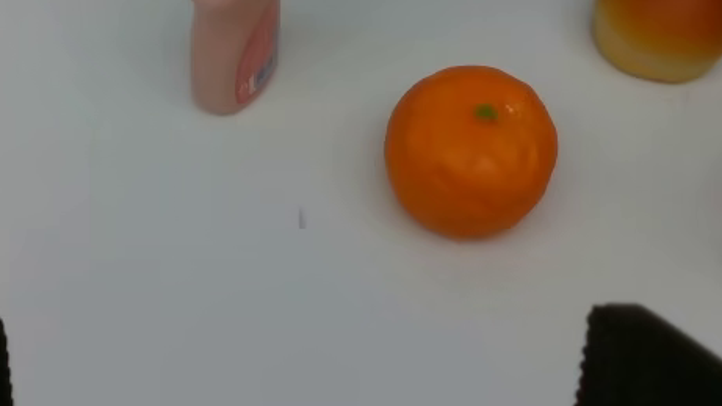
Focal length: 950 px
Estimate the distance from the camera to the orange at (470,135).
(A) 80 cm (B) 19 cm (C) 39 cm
C
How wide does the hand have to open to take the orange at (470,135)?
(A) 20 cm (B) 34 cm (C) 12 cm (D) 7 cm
D
